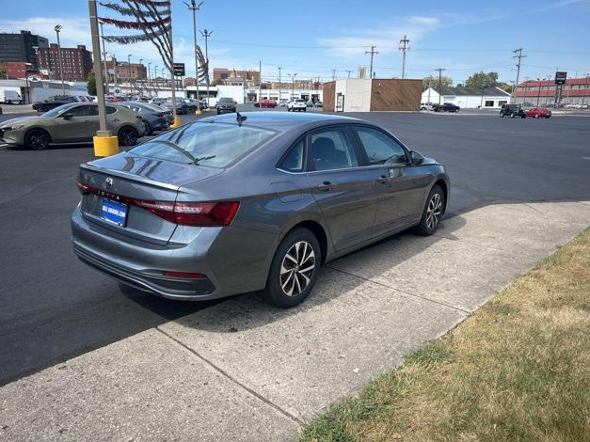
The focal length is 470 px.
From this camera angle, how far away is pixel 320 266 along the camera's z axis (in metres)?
4.31

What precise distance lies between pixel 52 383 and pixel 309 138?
2749 millimetres

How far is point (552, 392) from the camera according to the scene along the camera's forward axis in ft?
9.12

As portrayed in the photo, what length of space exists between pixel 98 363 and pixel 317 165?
2.37 meters

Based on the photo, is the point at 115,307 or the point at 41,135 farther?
the point at 41,135

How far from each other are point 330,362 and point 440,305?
1.43 m

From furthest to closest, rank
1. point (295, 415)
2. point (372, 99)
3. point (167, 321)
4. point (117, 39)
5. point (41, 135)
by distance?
point (372, 99) > point (117, 39) > point (41, 135) > point (167, 321) > point (295, 415)

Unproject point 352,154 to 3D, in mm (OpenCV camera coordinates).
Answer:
(578, -668, 4725)

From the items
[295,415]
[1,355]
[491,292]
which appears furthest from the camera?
[491,292]

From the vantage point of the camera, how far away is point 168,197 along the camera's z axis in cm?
322

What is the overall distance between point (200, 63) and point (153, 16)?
39.7 m

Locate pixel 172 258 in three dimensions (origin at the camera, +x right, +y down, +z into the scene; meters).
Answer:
(-0.84, 0.25, 3.21)

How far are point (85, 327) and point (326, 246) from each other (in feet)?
6.94

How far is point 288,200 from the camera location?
3754 millimetres

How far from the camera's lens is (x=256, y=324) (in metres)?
3.75

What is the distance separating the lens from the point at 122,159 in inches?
157

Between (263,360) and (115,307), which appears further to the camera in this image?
(115,307)

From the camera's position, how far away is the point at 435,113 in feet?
239

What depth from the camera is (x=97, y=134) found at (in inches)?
492

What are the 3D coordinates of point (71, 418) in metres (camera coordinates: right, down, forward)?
(-1.25, 1.10, 2.61)

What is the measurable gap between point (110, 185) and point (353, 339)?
218 centimetres

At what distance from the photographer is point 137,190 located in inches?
132

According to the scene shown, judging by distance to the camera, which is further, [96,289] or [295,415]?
[96,289]
